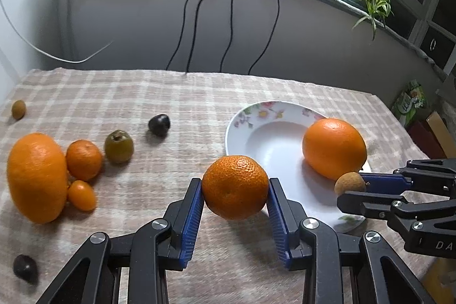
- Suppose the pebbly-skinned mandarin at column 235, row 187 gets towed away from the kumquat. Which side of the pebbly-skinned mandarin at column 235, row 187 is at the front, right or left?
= right
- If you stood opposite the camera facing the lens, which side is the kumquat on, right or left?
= right
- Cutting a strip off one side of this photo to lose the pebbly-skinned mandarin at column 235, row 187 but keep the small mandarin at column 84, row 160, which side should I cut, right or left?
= right
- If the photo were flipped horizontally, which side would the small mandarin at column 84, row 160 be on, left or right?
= right
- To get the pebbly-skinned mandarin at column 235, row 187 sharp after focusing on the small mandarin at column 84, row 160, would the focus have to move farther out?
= no
